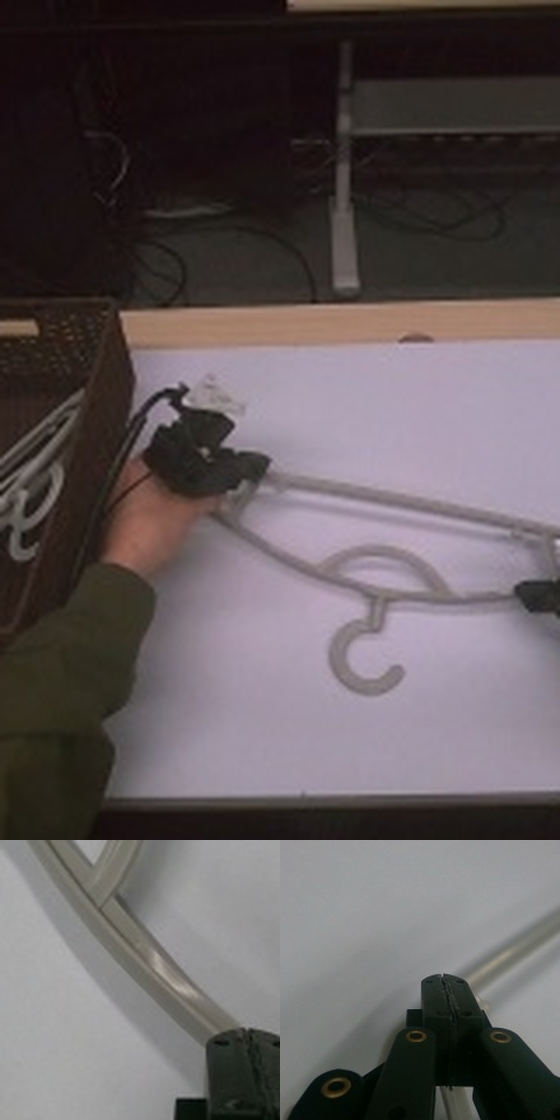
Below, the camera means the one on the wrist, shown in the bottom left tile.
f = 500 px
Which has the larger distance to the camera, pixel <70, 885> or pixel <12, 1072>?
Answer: My answer is pixel <70, 885>.
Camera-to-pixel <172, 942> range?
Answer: Maybe 14.2 cm.
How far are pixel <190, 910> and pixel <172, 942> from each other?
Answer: Somewhere around 1.2 cm.
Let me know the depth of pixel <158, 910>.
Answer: 14.8 cm, roughly.
